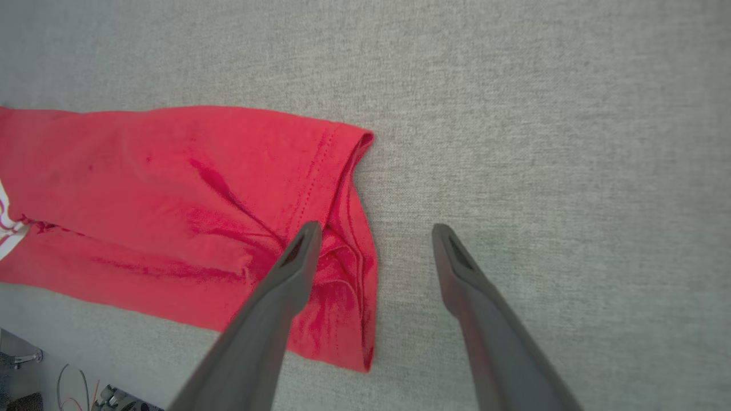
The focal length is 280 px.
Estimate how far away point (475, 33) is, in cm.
12.6
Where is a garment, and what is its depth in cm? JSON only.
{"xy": [172, 188], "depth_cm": 16.6}
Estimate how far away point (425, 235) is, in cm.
13.0
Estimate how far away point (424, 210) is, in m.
0.13
